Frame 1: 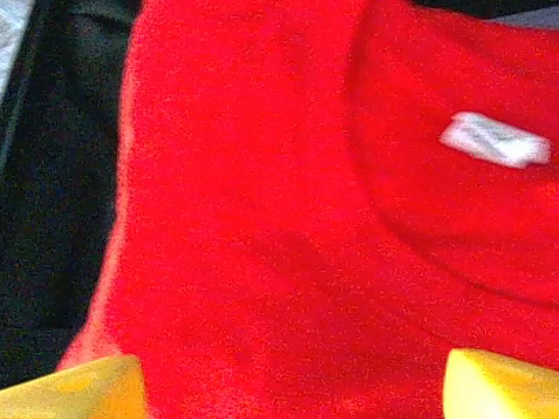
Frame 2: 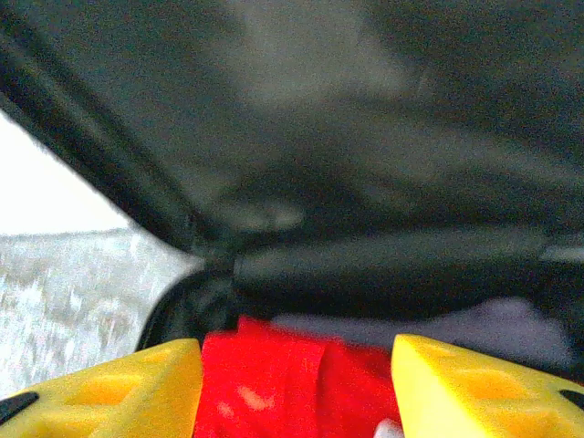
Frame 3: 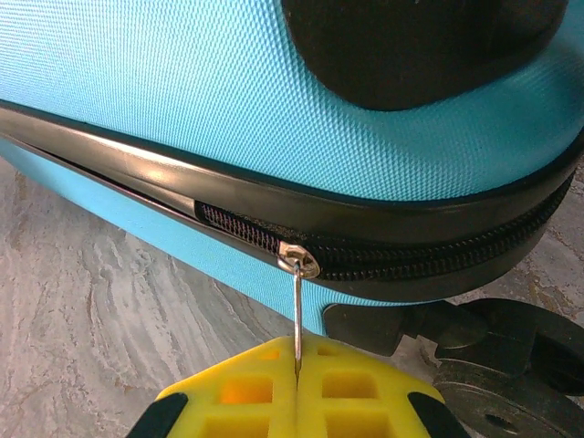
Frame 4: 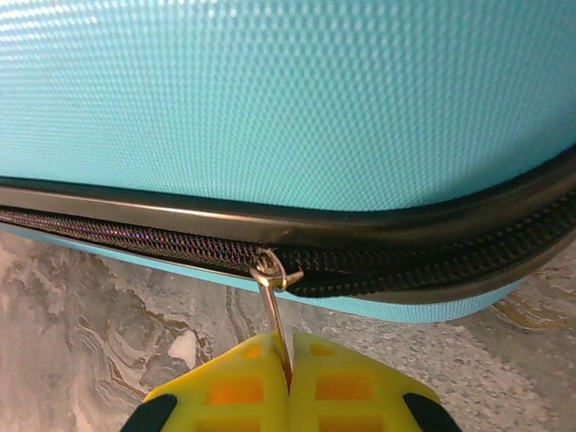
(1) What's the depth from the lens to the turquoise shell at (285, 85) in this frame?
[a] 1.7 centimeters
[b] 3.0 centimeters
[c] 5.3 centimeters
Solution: [c] 5.3 centimeters
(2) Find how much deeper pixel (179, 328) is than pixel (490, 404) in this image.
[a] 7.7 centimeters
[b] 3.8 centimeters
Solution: [a] 7.7 centimeters
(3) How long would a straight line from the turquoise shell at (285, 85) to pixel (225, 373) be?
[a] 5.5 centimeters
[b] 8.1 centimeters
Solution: [a] 5.5 centimeters
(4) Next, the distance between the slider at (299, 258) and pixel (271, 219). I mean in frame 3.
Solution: 1.2 centimeters
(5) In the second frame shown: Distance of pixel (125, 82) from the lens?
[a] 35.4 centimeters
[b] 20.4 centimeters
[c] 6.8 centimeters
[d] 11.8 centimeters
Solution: [b] 20.4 centimeters
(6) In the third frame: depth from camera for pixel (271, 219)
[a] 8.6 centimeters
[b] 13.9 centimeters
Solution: [a] 8.6 centimeters
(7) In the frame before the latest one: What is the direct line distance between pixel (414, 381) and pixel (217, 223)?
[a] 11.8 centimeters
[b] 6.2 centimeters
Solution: [b] 6.2 centimeters
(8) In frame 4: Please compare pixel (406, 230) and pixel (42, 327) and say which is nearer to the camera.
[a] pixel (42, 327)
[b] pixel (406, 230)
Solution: [b] pixel (406, 230)
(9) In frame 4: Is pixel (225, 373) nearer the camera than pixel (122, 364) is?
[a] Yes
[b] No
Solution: [a] Yes
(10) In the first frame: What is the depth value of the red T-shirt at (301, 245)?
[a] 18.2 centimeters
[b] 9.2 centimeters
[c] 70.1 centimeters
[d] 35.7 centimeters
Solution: [a] 18.2 centimeters
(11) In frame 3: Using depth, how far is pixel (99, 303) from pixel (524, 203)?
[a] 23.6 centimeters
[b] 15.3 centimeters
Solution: [a] 23.6 centimeters
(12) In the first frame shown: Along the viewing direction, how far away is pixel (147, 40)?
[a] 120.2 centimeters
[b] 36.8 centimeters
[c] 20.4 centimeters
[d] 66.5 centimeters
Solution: [c] 20.4 centimeters
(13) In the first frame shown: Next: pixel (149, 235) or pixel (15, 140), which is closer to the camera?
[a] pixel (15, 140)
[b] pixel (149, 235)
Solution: [b] pixel (149, 235)
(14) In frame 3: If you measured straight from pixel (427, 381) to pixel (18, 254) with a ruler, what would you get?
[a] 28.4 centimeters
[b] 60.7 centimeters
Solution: [a] 28.4 centimeters
